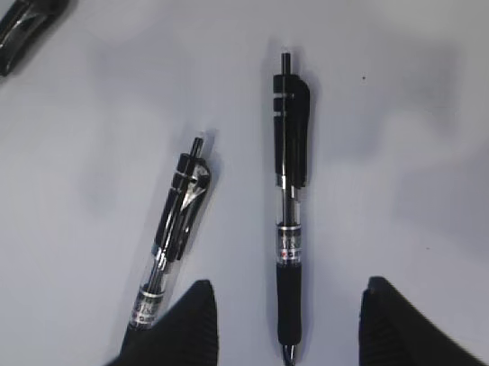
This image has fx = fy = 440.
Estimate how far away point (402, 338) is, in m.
0.086
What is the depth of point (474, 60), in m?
0.193
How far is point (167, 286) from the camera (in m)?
0.215
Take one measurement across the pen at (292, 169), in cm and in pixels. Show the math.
Real size ≈ 14.5 cm
Edges: (290, 55), (296, 361)
Size in the image = √((296 - 290)² + (361 - 55)²) = 306 px
